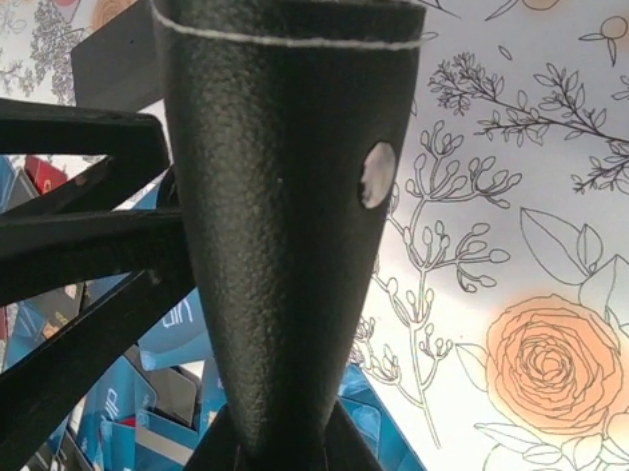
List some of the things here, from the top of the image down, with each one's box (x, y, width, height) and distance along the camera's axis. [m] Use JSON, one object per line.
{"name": "blue card packet", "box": [138, 290, 74, 81], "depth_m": 0.262}
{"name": "blue card packet", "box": [198, 358, 29, 80], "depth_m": 0.246}

